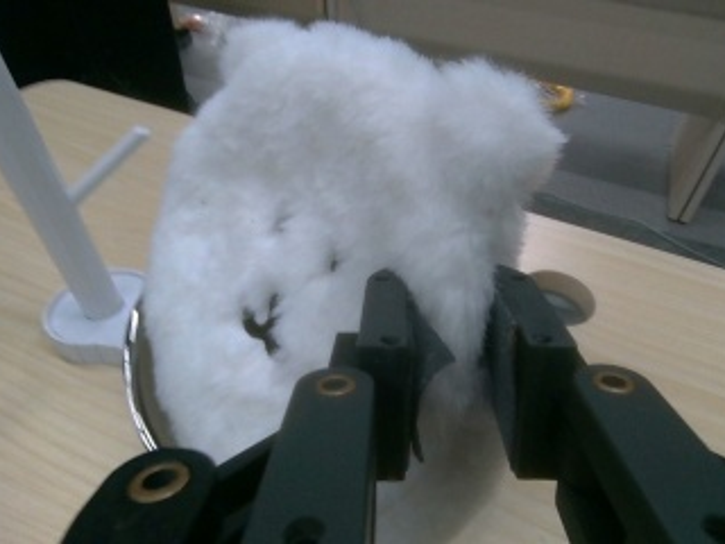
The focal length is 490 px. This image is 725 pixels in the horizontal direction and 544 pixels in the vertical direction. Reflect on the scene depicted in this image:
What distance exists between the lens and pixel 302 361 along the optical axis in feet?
0.377

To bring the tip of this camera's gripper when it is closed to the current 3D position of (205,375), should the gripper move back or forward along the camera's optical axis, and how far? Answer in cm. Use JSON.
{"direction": "forward", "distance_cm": 2.5}

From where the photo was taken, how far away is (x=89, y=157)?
428 millimetres

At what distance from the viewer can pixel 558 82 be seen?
1.366m

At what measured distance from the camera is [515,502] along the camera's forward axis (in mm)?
214

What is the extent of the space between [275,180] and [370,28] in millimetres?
1551

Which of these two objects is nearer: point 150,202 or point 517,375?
point 517,375

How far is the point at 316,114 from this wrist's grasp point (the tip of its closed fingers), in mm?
51

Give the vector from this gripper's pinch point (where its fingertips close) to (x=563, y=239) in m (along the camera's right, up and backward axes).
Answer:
(0.130, 0.031, -0.239)

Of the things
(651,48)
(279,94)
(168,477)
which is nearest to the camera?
(168,477)

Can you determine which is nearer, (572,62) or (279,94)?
(279,94)

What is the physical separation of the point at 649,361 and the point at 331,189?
240 millimetres

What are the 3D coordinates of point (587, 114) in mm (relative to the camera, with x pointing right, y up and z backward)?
(930, 650, -1957)

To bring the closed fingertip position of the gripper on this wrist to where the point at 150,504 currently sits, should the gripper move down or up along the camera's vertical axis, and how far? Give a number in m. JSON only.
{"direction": "down", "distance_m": 0.018}

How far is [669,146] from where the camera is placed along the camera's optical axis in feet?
5.813

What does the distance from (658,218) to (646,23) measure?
0.566 meters

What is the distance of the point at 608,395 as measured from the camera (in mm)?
64

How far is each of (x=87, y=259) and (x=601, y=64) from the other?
1.404 metres

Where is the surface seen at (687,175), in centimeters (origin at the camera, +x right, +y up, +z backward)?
(97.0, 28.8, -139.0)

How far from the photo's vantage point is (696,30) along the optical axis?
3.688ft

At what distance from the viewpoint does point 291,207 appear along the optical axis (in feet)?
0.430

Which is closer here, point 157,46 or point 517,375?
point 517,375

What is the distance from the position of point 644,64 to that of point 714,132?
0.268 metres

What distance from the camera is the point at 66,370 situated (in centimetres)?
27.0

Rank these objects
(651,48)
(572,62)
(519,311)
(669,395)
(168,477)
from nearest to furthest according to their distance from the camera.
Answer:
(168,477)
(519,311)
(669,395)
(651,48)
(572,62)

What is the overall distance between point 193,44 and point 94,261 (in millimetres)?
2403

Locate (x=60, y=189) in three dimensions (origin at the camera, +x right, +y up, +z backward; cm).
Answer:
(-13.5, 3.7, -23.1)
